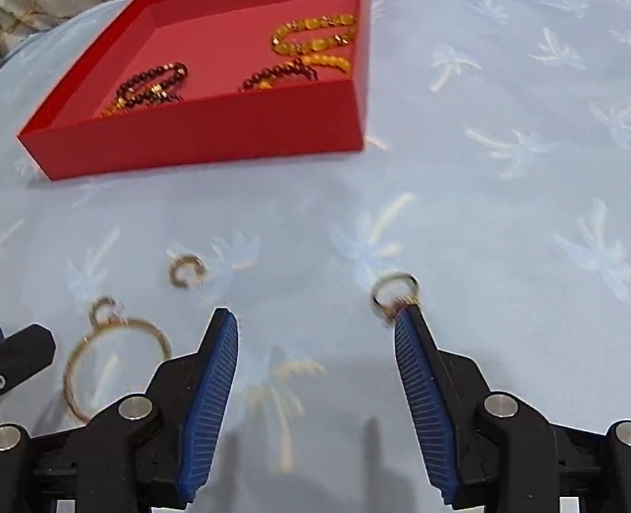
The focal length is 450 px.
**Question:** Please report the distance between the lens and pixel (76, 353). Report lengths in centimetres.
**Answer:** 20.7

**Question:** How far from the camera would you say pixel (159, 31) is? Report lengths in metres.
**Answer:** 0.421

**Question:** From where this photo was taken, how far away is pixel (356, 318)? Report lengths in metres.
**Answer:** 0.189

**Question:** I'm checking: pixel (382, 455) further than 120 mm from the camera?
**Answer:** Yes

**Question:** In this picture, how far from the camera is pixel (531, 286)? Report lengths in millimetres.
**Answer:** 177

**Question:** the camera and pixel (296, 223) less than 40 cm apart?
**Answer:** Yes

